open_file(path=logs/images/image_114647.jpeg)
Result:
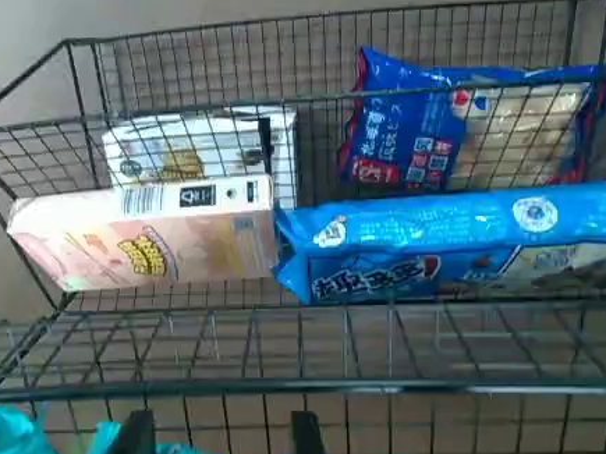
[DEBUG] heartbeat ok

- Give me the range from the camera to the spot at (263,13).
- 0.452 meters
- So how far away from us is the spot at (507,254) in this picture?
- 0.300 meters
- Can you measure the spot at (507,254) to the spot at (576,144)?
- 0.183 meters
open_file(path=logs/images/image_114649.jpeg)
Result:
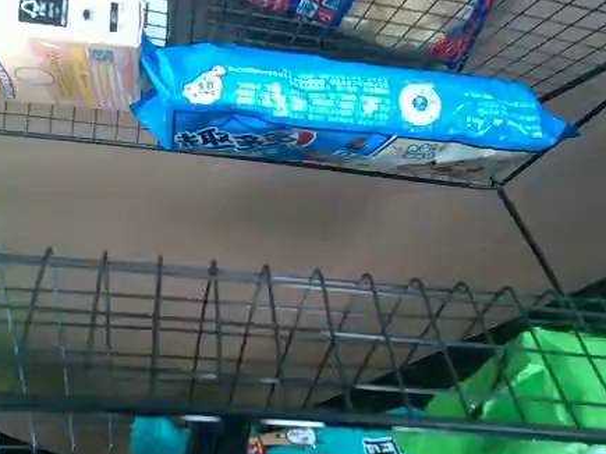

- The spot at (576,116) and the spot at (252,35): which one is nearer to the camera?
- the spot at (252,35)
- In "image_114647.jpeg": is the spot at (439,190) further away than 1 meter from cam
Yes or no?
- no
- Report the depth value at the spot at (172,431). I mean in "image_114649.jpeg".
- 0.158 meters
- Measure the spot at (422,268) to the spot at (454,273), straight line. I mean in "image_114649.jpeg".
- 0.045 meters
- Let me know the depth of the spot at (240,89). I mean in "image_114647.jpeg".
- 0.471 meters
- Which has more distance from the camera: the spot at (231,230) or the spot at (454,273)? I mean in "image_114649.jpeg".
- the spot at (454,273)
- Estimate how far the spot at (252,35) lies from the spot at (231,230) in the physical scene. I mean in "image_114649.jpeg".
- 0.227 meters
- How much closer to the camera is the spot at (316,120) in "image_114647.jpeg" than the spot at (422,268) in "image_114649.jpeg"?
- 0.188 meters
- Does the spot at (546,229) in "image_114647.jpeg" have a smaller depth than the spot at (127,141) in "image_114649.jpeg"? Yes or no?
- yes
